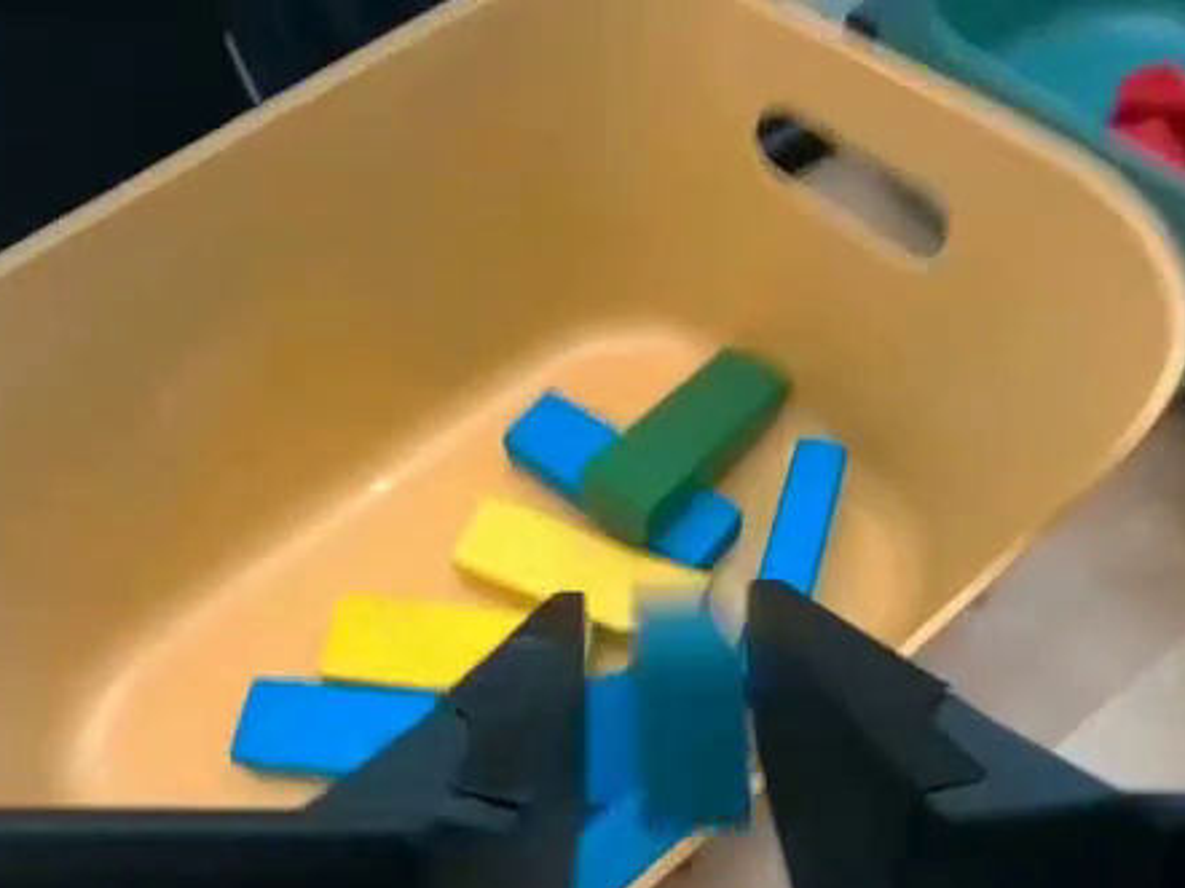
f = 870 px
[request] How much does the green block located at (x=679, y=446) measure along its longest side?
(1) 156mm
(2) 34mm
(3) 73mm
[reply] (3)
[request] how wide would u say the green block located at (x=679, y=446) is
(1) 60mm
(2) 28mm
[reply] (2)
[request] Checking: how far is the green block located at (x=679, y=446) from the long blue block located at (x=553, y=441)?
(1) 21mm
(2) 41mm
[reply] (2)
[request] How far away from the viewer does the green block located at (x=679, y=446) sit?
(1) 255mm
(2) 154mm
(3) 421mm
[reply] (1)
